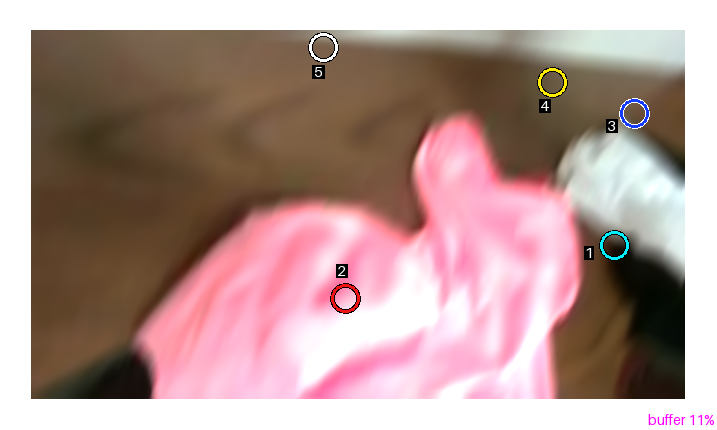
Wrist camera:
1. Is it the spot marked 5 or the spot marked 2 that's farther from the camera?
spot marked 5
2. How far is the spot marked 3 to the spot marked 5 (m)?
0.474
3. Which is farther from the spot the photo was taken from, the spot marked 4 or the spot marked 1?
spot marked 4
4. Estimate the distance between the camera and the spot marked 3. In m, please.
0.663
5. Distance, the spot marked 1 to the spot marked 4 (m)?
0.216
